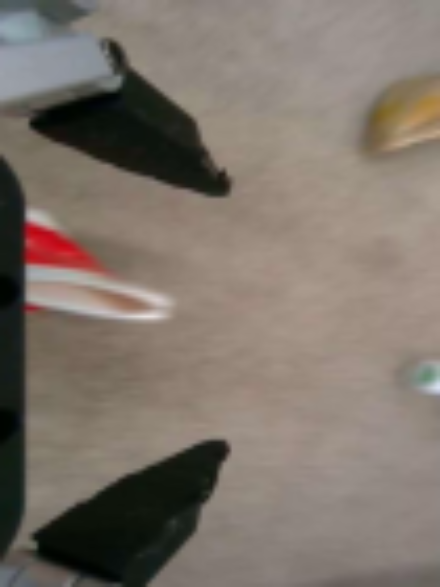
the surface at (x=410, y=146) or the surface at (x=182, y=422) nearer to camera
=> the surface at (x=182, y=422)
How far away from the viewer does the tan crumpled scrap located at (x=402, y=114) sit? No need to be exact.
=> 27cm
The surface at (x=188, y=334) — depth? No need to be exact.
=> 24cm
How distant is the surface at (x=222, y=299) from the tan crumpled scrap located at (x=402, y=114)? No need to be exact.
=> 21cm
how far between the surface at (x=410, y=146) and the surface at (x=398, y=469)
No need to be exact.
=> 35cm
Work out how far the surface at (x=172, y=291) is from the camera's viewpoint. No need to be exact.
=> 23cm
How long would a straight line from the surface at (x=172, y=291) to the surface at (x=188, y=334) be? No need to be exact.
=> 4cm
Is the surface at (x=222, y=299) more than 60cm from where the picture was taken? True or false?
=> false
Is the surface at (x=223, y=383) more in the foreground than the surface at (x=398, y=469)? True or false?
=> true
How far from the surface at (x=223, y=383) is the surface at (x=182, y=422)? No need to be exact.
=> 4cm
